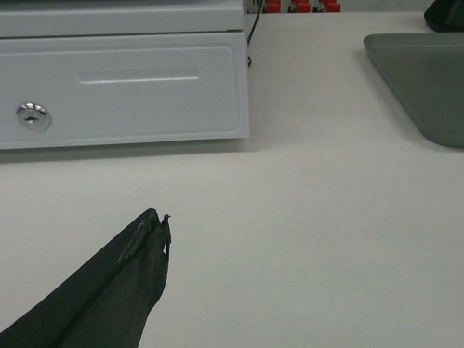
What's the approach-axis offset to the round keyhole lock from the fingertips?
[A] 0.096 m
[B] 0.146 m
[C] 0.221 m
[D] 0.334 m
B
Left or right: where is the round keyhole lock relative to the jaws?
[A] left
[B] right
A
